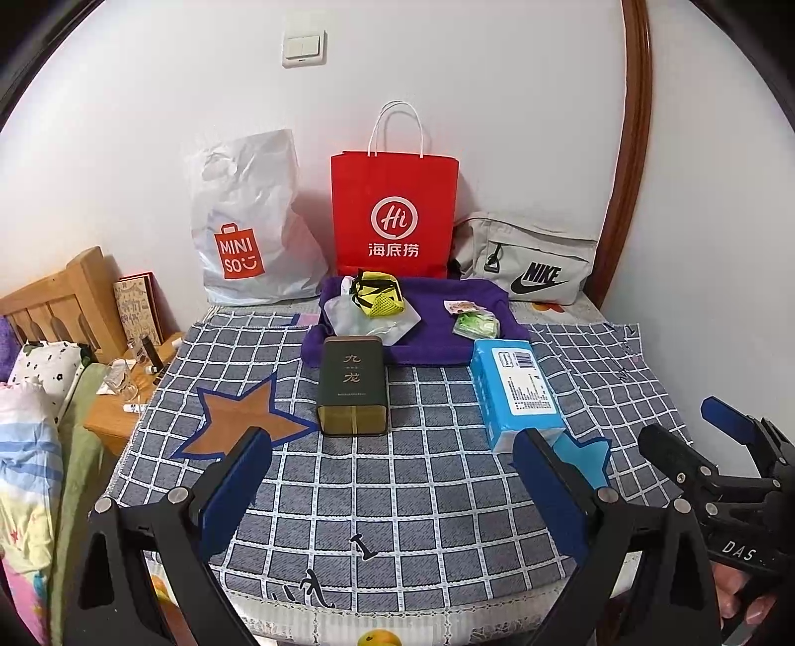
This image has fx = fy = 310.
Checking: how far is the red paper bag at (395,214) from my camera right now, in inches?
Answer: Maybe 20.6 in.
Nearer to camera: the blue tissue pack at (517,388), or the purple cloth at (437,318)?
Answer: the blue tissue pack
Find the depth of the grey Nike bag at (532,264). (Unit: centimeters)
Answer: About 57.1 cm from the camera.
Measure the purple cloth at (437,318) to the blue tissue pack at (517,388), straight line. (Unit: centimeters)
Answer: I get 23.2 cm.
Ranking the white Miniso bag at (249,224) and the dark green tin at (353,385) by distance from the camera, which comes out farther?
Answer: The white Miniso bag, I'd say.
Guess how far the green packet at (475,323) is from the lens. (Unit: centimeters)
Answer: It's about 50.6 cm away.
